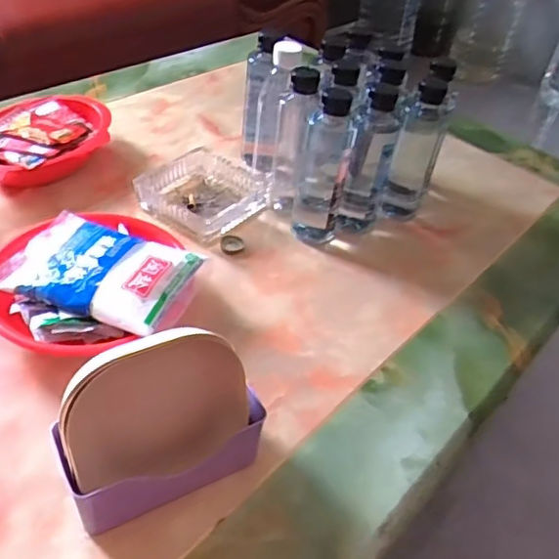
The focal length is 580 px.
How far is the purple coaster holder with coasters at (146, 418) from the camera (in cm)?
42.3
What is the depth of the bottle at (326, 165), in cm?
65.5
